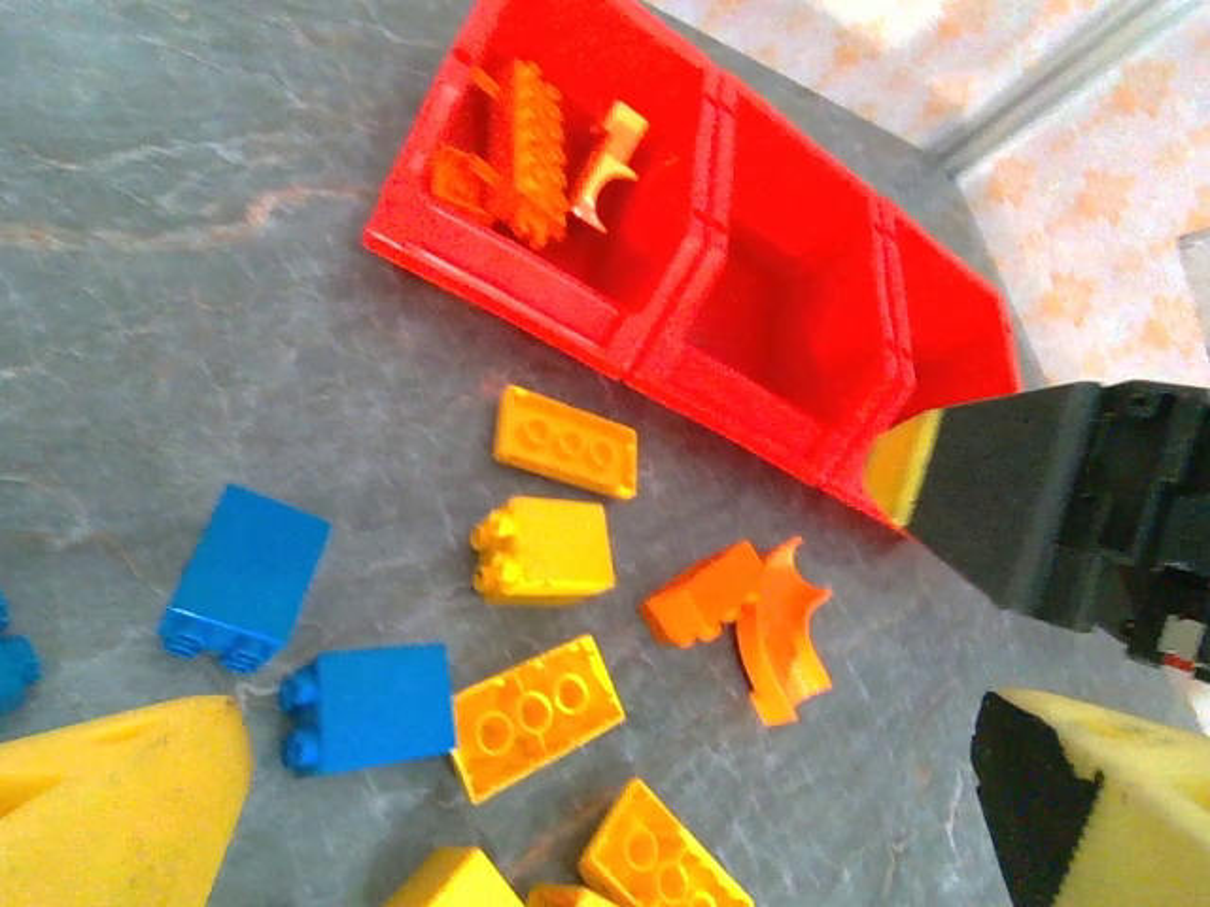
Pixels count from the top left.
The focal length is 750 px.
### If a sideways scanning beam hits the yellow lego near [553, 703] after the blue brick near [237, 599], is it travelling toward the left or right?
right

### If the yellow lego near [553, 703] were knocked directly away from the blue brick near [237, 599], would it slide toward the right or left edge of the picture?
right

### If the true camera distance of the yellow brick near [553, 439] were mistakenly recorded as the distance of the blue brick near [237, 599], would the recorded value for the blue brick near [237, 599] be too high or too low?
too high

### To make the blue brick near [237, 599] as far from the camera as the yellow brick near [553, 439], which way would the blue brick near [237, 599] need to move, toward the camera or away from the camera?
away from the camera

